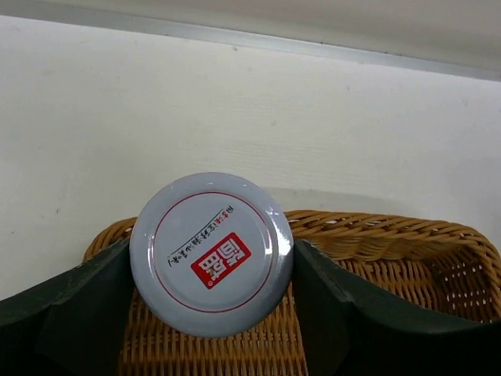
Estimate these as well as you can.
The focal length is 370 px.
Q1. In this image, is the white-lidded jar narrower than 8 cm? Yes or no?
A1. Yes.

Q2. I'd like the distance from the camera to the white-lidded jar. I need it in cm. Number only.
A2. 13.1

